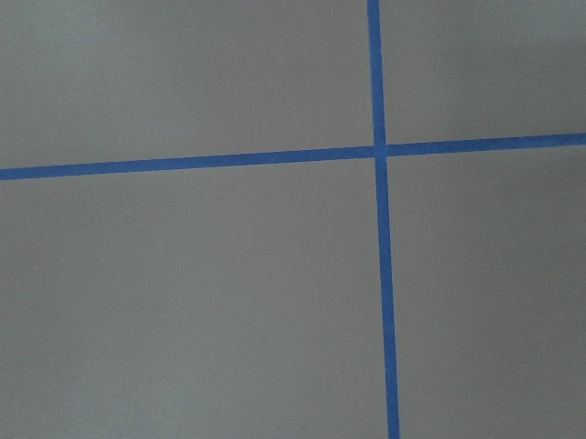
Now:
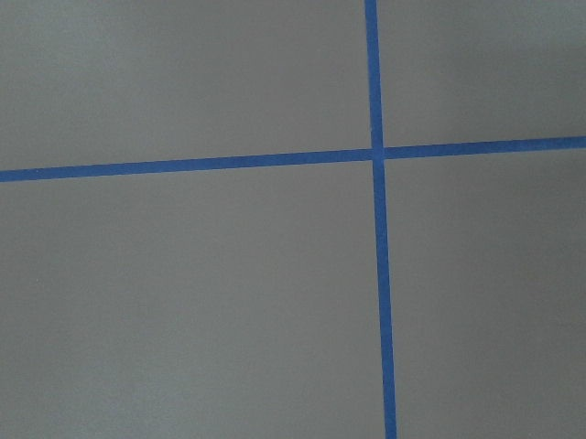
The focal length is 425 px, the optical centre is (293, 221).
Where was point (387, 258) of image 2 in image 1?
[390, 255]
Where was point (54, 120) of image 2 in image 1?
[56, 118]
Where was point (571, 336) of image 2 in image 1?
[574, 332]
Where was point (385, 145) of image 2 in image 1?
[387, 143]
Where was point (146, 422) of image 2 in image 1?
[150, 419]
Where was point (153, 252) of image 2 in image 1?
[156, 250]
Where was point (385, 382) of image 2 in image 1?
[388, 379]
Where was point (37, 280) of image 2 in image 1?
[40, 278]
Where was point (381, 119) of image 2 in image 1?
[383, 116]
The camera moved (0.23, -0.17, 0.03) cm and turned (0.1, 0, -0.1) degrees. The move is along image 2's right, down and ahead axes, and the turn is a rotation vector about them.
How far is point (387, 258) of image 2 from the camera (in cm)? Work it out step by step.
In image 1: (390, 255)
Lens distortion: small
Without the rotation = (390, 255) rotated by (-0.1, 0, 0.1) degrees = (390, 256)
Disparity in x = 390 - 387 = 3 px, too small to triangulate
Depth: about 36.7 cm
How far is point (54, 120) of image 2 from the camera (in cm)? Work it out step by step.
In image 1: (56, 118)
Lens distortion: small
Without the rotation = (56, 118) rotated by (-0.1, 0, 0.1) degrees = (56, 118)
Disparity in x = 56 - 54 = 2 px, too small to triangulate
Depth: about 38.0 cm
